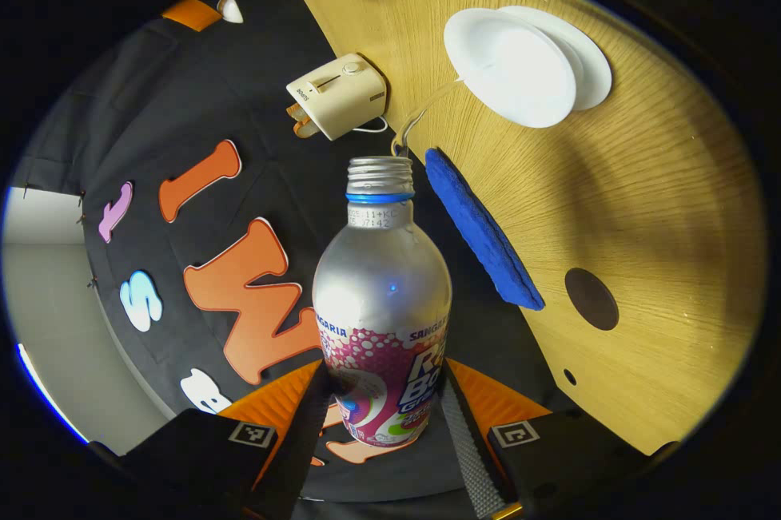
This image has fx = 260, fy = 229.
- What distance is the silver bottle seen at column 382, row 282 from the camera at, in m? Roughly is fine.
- 0.08 m
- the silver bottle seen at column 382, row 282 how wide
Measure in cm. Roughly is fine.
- 5 cm
